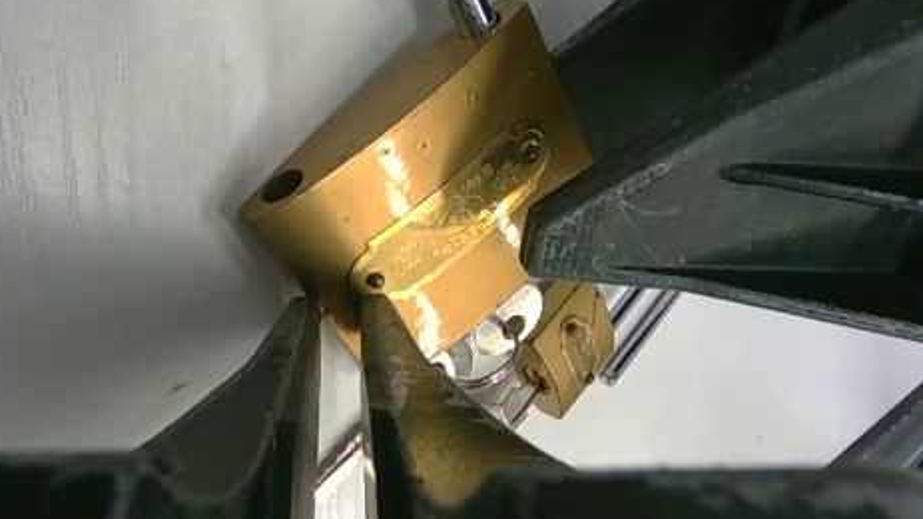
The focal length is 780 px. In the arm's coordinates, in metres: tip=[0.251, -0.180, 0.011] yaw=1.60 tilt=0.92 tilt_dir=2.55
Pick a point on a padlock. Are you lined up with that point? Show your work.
Padlock: pixel (401, 202)
Going straight down, the gripper lands at: (314, 302)
Gap right in the image ≈ 0.008 m
Gap up in the image ≈ 0.021 m
Image right, in the arm's axes = (cos(yaw), sin(yaw)) = (cos(1.60), sin(1.60)) = (-0.029, 1.000)
Image up, in the arm's axes = (-sin(yaw), cos(yaw)) = (-1.000, -0.029)
Move = gap right * image right + gap up * image up = 0.008 * (-0.029, 1.000) + 0.021 * (-1.000, -0.029) = (-0.021, 0.007) m
Goal = tip + move = (0.251, -0.180) + (-0.021, 0.007) = (0.230, -0.173) m
Distance to move = sqrt((-0.021)^2 + 0.007^2) = 0.022 m
Lined up (within 0.02 m)? 0.022 >= 0.02, so no
